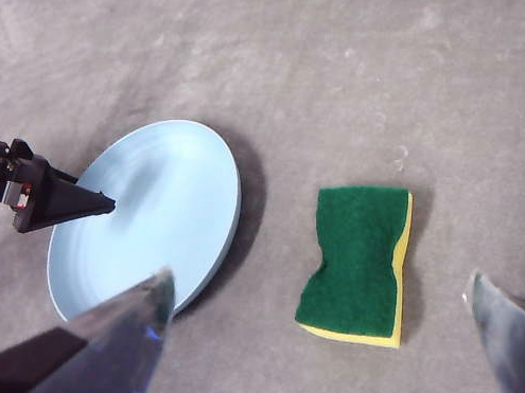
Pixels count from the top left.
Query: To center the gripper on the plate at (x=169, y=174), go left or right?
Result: Left, as far as I can tell.
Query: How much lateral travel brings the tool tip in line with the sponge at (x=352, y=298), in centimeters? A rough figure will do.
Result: 2 cm to the right, more or less.
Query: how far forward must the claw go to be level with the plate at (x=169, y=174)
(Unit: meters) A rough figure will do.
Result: 0.32 m forward.
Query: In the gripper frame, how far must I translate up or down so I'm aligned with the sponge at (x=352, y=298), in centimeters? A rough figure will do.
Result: It's 10 cm down in the gripper's frame.
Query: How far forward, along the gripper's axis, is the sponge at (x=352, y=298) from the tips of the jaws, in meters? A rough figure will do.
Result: Close to 0.14 m.
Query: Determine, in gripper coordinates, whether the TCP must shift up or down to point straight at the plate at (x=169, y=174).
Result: Move down.
